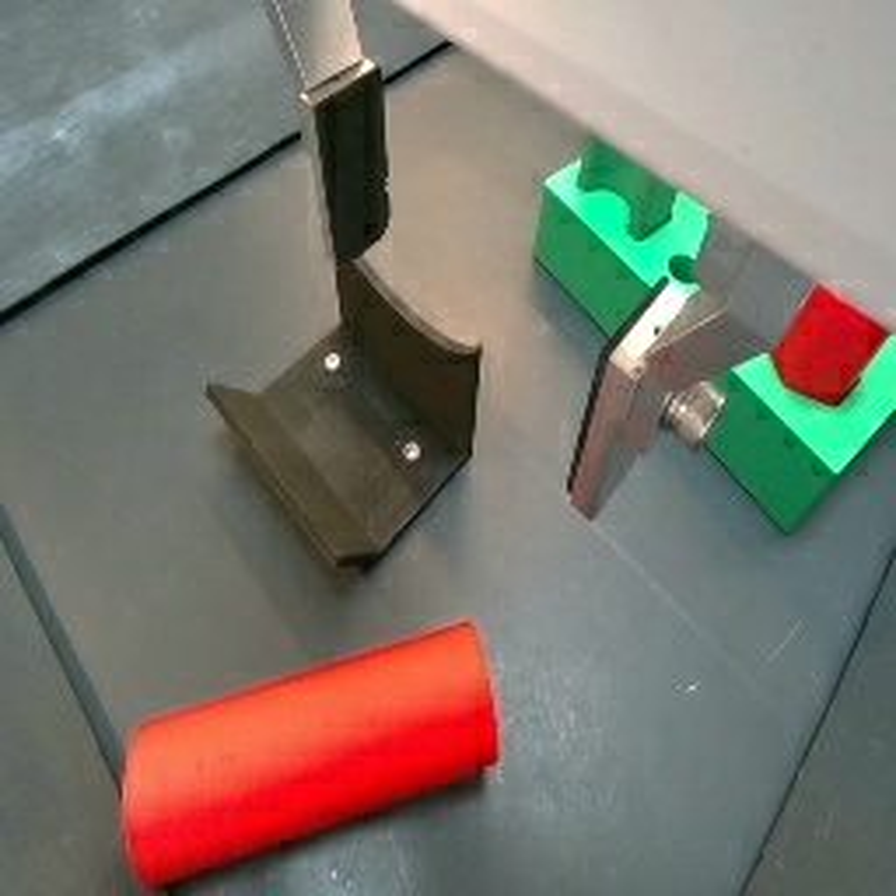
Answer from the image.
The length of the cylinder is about 15 cm.
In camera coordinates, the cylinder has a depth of 22 cm.
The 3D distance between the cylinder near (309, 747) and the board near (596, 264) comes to 29 cm.
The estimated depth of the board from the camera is 37 cm.
